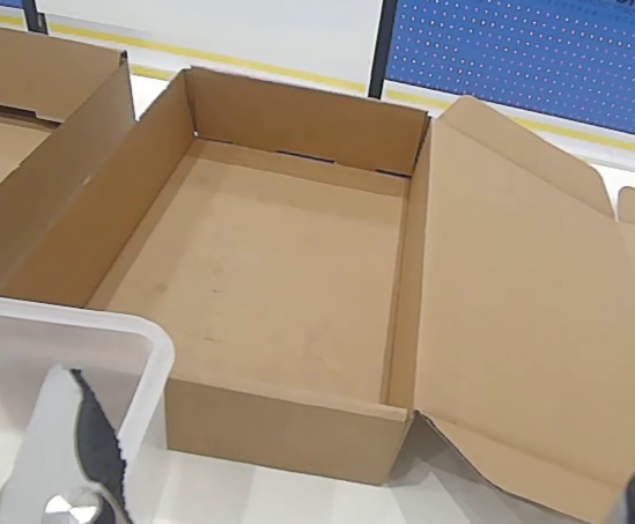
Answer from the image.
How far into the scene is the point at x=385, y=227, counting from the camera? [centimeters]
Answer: 46.3
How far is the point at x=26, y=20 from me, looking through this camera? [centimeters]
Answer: 258.6
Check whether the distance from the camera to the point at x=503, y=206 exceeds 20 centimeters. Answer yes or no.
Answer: yes
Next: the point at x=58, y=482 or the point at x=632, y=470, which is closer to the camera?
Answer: point at x=58, y=482
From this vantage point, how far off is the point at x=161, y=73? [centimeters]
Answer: 241.2
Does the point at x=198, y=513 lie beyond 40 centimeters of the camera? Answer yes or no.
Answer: no
